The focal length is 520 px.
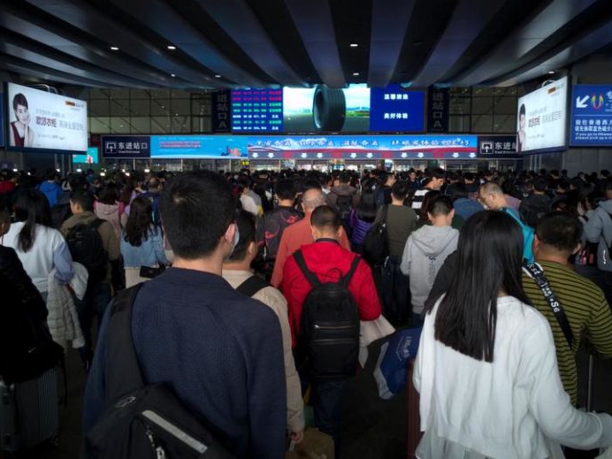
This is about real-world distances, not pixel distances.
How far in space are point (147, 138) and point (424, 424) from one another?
72.1ft

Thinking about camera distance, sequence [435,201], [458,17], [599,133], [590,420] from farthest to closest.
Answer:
[599,133] → [458,17] → [435,201] → [590,420]

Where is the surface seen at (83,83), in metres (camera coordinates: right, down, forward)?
(-8.65, -5.68, 20.43)

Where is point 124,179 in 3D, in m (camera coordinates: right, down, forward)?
(-3.51, -0.96, 10.14)

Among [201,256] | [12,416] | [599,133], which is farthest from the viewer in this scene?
[599,133]

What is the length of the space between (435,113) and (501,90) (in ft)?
27.4

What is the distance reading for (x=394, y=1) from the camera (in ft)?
31.5

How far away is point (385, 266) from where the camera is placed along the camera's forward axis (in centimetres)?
684

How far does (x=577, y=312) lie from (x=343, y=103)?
18.9 metres

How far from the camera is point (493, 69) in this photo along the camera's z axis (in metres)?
16.6

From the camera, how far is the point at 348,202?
912cm

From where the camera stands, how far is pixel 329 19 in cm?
1080

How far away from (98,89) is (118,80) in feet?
35.0

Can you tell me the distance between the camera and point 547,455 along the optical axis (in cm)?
197

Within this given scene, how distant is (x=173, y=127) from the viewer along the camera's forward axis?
29074 millimetres

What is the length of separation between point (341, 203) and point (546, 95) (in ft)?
31.3

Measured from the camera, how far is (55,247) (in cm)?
434

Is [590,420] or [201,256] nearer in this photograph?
[201,256]

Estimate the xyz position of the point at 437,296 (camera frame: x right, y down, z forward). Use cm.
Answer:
(55, 28, 220)

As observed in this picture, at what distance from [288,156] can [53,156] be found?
8999mm

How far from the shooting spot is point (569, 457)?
98.7 inches

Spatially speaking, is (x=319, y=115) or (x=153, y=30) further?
(x=319, y=115)

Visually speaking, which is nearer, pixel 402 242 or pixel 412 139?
pixel 402 242
